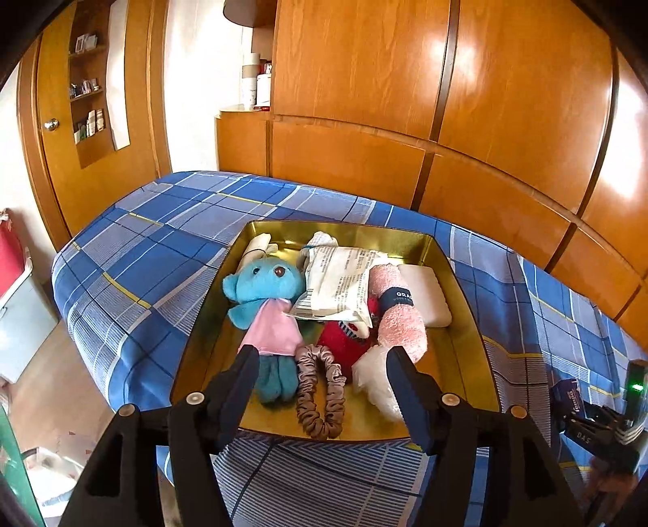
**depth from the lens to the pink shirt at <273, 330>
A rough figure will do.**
~216 mm

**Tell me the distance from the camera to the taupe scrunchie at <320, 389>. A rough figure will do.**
~212 mm

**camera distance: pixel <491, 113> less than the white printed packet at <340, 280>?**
Nope

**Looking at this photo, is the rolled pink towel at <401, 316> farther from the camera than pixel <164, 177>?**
Nope

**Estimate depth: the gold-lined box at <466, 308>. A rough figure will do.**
~236 mm

